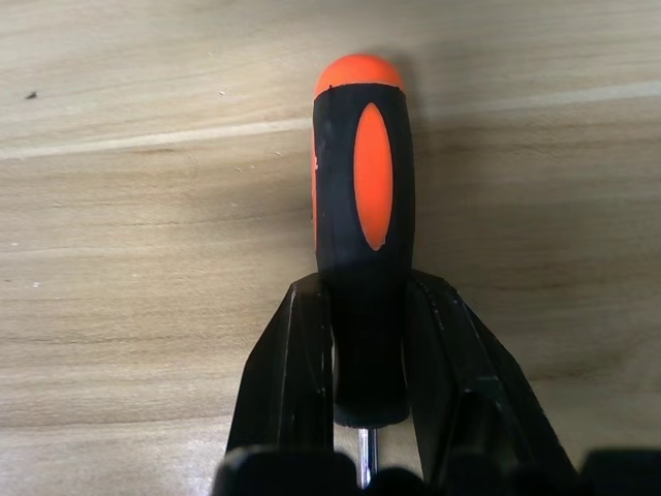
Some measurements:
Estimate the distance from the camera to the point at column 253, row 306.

Around 11.5cm.

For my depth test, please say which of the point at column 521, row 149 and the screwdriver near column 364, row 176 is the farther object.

The point at column 521, row 149.

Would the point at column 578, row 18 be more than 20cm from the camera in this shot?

Nope.

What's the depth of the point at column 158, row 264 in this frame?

Around 11.8cm.

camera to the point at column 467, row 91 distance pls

Around 11.5cm.

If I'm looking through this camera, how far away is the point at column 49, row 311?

Around 11.9cm.

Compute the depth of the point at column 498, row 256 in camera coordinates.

Around 11.0cm.

